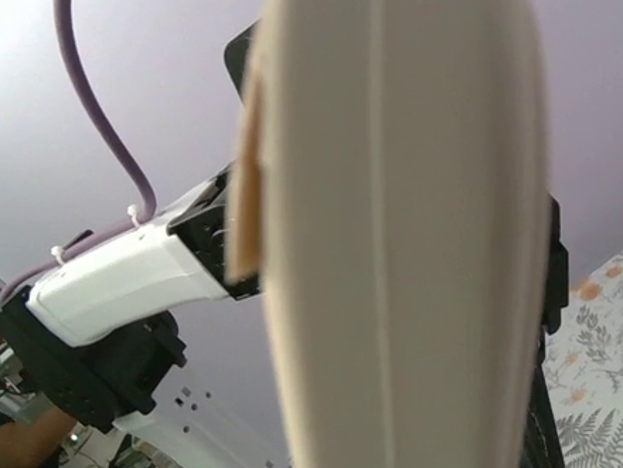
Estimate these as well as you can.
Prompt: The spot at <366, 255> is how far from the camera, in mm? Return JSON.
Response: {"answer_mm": 65}

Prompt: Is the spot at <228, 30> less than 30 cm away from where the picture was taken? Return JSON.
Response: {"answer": false}

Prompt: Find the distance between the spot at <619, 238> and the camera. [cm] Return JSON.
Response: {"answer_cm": 80.4}

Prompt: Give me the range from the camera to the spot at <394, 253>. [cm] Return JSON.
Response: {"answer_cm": 6.4}

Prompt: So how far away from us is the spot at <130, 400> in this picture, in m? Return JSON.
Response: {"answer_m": 0.496}

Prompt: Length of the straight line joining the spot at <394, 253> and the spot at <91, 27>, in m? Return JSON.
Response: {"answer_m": 0.764}

